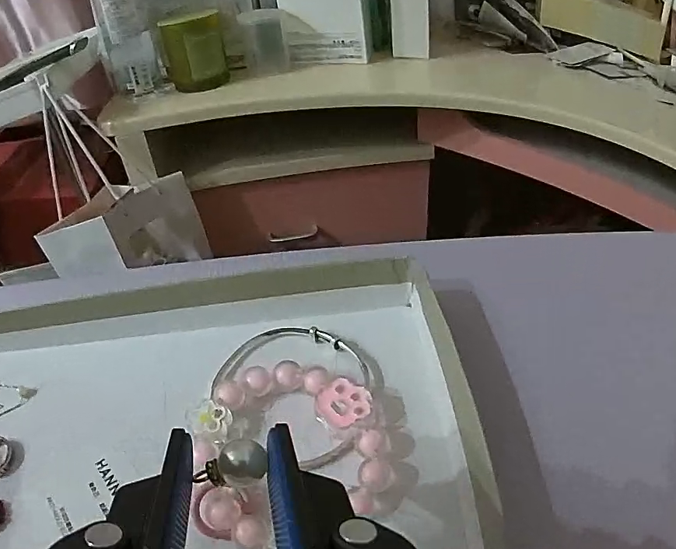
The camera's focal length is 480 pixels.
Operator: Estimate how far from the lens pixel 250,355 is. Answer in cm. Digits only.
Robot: 21.6
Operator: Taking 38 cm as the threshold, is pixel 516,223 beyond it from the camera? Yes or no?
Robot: yes
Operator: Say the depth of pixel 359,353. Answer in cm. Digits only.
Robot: 21.4
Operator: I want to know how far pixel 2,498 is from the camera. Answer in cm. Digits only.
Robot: 15.8
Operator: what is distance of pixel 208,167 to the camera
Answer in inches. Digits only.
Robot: 22.5
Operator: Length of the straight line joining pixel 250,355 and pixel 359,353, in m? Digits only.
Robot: 0.050
